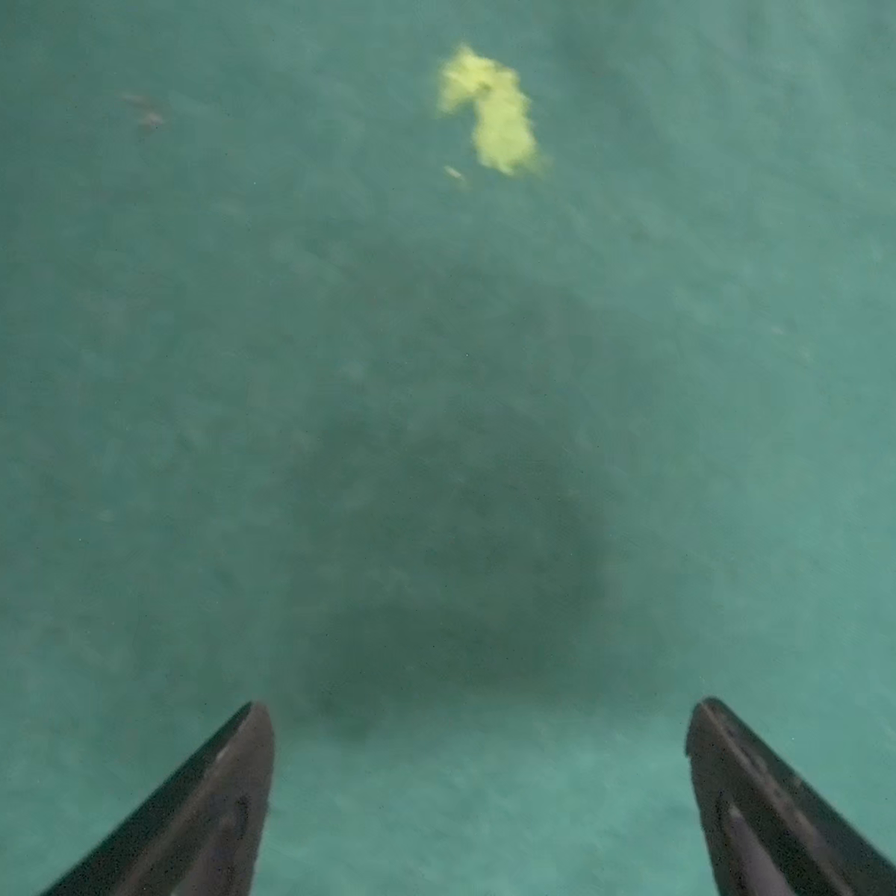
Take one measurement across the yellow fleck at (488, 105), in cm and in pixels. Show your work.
Physical size ≈ 3.1 cm
Opposite edges: (451, 57), (533, 163)
Apparent size = √((533 − 451)² + (163 − 57)²) = 134 px
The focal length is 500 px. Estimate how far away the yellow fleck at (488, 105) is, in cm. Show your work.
Distance from the camera = focal length × physical size / apparent size = 500 × 3.1 / 134 = 11.6 cm
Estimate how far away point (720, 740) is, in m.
0.082
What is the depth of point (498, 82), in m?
0.124
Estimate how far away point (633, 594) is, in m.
0.124
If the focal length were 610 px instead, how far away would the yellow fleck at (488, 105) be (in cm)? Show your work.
Distance from the camera = focal length × physical size / apparent size = 610 × 3.1 / 134 = 14.1 cm
